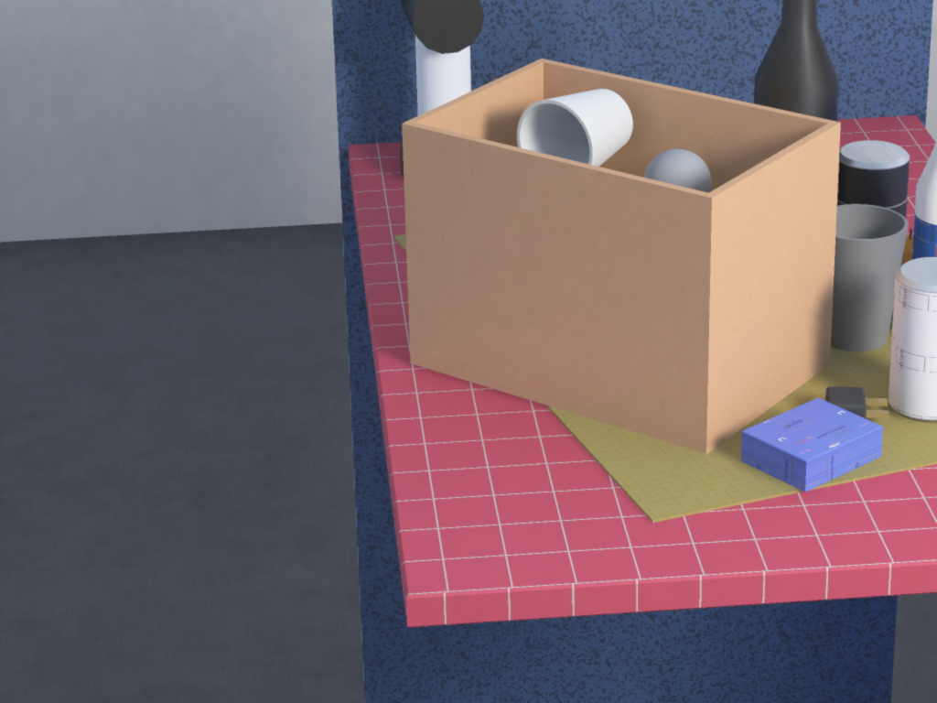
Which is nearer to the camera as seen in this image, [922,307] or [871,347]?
[922,307]

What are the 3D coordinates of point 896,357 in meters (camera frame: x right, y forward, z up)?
(0.348, 2.017, -0.005)

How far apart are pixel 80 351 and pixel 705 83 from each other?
170.6cm

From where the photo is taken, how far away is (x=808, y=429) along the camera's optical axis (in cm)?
195.5

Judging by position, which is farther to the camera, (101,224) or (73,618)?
(101,224)

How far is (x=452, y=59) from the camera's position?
8.141 ft

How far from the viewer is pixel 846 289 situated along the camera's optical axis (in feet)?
6.946

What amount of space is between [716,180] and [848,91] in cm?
59.9

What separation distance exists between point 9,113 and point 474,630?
1862 mm

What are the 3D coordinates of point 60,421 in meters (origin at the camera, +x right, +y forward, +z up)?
(-0.632, 3.845, -0.109)

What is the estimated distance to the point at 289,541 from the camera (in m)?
3.489

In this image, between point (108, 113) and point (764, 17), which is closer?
point (764, 17)

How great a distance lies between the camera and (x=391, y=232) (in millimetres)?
2419

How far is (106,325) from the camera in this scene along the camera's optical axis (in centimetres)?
416.7

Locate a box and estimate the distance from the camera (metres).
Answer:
[812,444], 1.933 metres

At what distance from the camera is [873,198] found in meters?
2.227

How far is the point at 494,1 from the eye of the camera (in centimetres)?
259.0

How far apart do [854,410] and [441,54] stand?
26.58 inches
